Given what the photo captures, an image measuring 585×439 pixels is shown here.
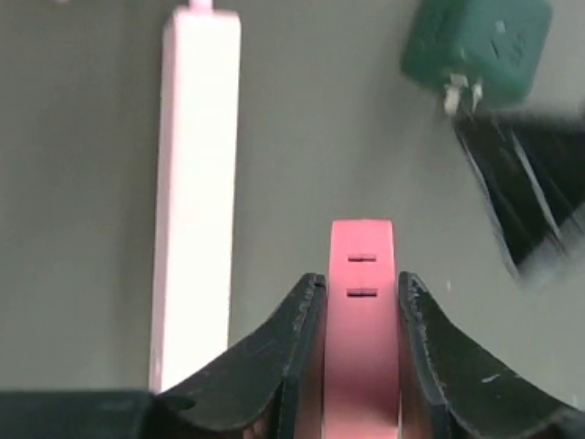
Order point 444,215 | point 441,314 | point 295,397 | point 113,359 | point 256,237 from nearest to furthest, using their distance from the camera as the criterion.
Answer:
point 295,397 < point 441,314 < point 113,359 < point 256,237 < point 444,215

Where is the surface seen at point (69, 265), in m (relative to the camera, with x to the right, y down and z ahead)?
(-0.099, 0.021, 0.287)

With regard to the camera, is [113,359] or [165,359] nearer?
[165,359]

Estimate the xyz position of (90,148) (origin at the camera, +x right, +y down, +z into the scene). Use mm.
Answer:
(-91, -32, 287)

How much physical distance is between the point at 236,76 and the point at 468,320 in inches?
8.50

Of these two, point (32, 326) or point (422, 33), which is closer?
point (32, 326)

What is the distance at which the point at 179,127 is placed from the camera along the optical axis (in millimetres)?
260

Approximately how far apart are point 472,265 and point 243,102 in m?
0.176

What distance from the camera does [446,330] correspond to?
103 mm

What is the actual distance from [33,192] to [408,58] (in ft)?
0.670

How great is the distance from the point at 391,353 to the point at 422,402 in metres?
0.054

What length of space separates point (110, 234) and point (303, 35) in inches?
5.55

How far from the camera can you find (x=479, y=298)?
381 millimetres

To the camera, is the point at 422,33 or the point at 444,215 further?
the point at 444,215

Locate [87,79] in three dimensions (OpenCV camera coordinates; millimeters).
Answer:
(-92, -63, 284)

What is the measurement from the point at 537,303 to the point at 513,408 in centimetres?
36.3

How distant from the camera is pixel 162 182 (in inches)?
10.80

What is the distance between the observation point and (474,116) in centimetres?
23.7

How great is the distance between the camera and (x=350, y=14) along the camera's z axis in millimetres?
334

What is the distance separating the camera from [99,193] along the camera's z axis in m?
0.290

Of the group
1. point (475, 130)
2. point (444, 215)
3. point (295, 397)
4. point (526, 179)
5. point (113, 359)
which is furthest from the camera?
point (444, 215)

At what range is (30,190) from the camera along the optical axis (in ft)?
0.914

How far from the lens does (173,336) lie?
0.868ft
